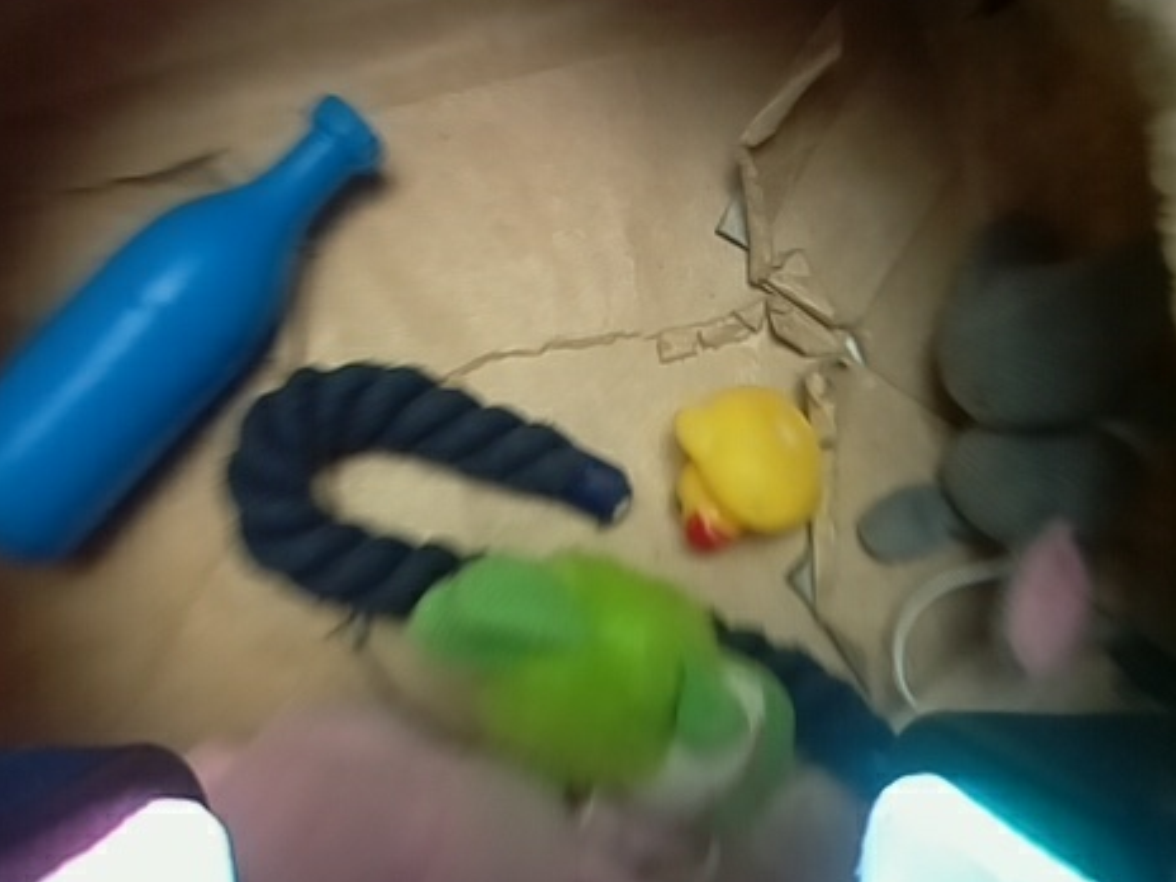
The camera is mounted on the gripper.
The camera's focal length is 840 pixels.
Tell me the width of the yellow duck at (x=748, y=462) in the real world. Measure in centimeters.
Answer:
roughly 3.0 cm
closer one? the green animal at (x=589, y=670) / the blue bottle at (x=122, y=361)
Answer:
the green animal
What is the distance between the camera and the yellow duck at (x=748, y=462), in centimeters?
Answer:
roughly 17.1 cm
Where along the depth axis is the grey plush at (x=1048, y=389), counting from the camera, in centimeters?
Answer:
roughly 15.3 cm
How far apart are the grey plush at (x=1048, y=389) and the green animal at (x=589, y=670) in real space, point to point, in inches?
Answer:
roughly 4.0 in
